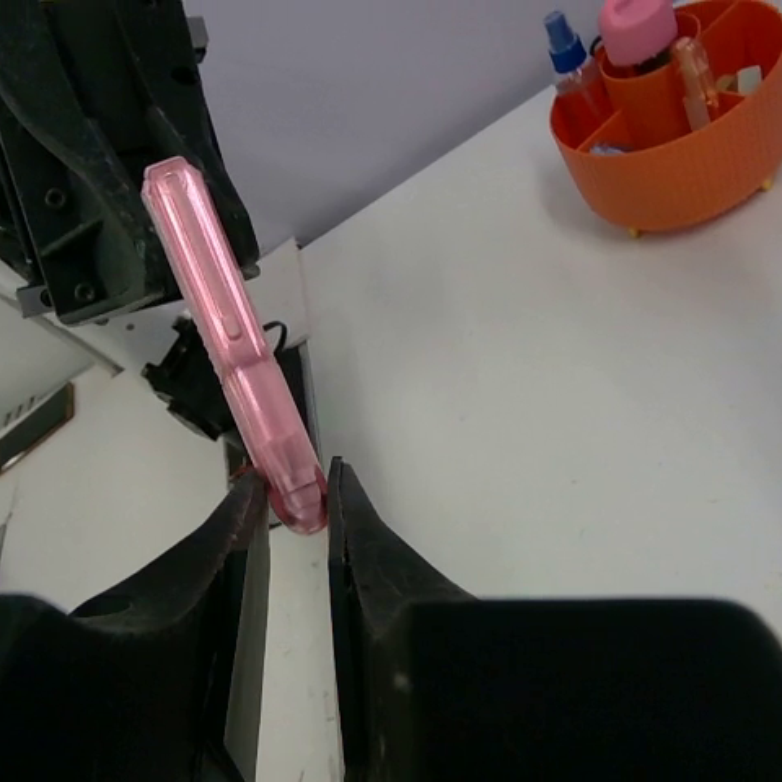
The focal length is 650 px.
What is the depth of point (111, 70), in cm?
19.3
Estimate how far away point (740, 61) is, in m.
0.446
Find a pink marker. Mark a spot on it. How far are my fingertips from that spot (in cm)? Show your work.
Where the fingertips would meet: at (301, 479), depth ≈ 14.9 cm
Pink marker: at (178, 202), depth ≈ 13.9 cm
Ahead = object depth - fingertip depth = 13.9 - 14.9 = -1.0 cm
Right of the fingertips ≈ -2.6 cm
Down from the fingertips ≈ -6.1 cm
Straight-line distance = √(ahead² + right² + down²) = √((-1.0)² + (-2.6)² + (-6.1)²) = 6.7 cm
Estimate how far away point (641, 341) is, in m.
0.447
